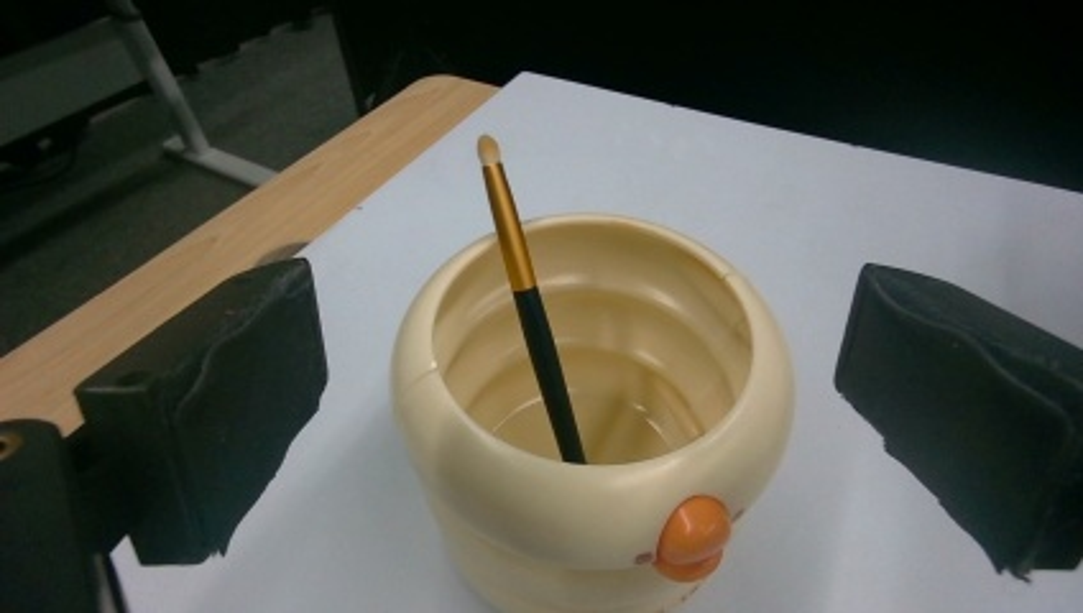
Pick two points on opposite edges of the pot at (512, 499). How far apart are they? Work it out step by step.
Physical span ≈ 9.2 cm
Edge pixels: (397, 413), (793, 413)
Span in the image = 793 - 397 = 396 px
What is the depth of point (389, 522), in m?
0.21
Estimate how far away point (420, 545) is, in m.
0.20
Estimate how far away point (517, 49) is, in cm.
107.9
